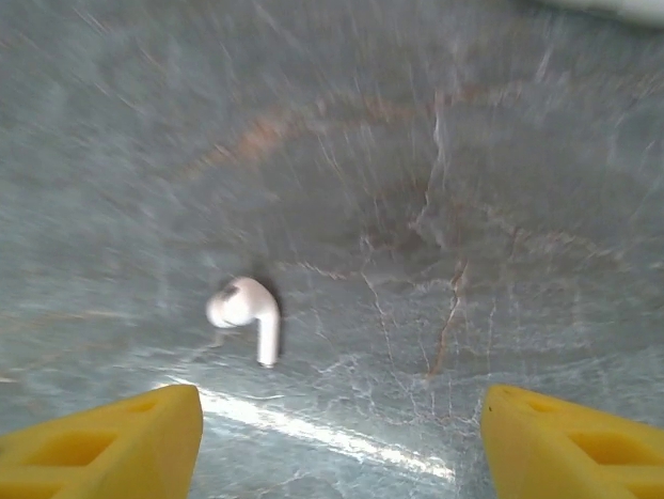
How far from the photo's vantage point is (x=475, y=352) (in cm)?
14.0

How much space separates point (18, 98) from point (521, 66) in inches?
7.25

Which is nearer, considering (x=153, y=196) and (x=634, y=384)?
(x=634, y=384)

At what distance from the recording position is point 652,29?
123 millimetres

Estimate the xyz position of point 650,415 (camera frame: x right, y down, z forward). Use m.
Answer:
(0.103, 0.053, 0.132)

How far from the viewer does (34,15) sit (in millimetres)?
158

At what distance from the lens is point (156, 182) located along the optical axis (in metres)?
0.155

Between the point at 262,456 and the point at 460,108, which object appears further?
the point at 262,456

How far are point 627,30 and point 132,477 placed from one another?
0.555ft

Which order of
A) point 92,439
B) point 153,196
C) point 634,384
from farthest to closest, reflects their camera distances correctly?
point 153,196, point 634,384, point 92,439

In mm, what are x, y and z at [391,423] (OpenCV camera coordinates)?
(21, 62, 147)

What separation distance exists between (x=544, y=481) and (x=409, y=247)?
8.5 cm

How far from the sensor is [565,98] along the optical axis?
129 millimetres

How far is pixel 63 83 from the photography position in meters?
0.158

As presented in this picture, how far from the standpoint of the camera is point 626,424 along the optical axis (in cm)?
6.9

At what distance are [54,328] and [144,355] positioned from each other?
0.040m

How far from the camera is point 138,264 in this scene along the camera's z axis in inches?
6.26

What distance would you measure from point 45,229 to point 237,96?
9.4 cm

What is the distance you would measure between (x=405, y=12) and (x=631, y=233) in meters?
0.101

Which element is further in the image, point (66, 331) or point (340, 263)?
point (66, 331)

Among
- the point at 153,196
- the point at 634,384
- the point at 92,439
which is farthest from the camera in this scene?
the point at 153,196

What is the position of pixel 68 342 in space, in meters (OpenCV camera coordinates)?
(-0.105, 0.037, 0.167)

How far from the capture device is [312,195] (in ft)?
0.476
